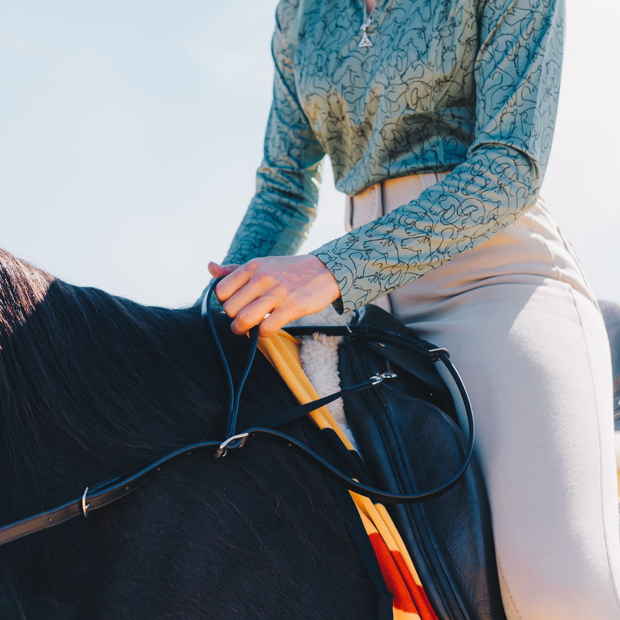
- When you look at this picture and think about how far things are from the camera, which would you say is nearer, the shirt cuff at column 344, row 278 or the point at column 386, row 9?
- I'd say the shirt cuff at column 344, row 278.
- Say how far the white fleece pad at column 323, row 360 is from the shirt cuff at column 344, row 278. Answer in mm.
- Somewhere around 123 mm.
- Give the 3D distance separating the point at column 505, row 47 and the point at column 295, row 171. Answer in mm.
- Estimated: 556 mm.
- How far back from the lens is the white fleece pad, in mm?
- The depth is 1111 mm.
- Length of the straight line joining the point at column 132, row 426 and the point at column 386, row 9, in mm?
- Somewhere around 858 mm.
